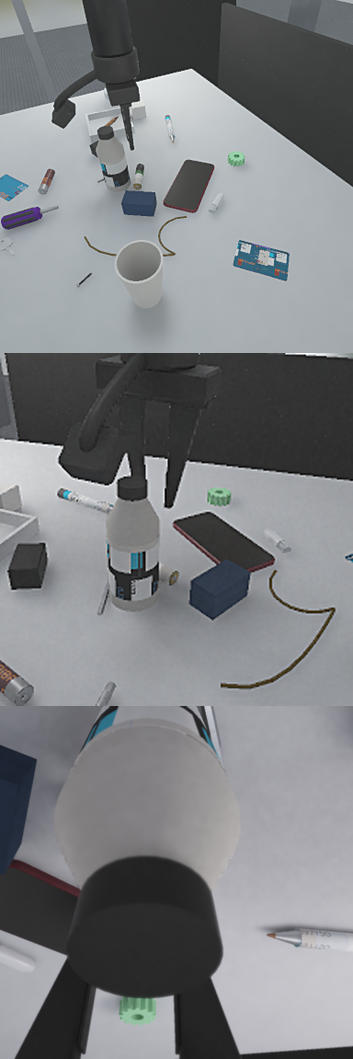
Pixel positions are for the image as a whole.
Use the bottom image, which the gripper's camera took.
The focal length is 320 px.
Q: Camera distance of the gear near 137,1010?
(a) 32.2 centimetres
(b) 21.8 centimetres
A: (a) 32.2 centimetres
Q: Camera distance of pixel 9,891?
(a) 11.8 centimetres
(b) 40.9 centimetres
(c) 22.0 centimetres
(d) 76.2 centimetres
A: (c) 22.0 centimetres
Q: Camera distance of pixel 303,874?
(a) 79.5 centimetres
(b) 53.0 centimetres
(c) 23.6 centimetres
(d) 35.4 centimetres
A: (c) 23.6 centimetres
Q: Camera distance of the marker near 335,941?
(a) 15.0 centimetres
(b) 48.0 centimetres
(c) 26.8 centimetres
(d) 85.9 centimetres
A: (c) 26.8 centimetres
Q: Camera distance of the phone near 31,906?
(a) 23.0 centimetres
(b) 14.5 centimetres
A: (a) 23.0 centimetres
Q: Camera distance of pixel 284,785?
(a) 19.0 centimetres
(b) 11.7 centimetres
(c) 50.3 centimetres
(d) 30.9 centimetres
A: (a) 19.0 centimetres
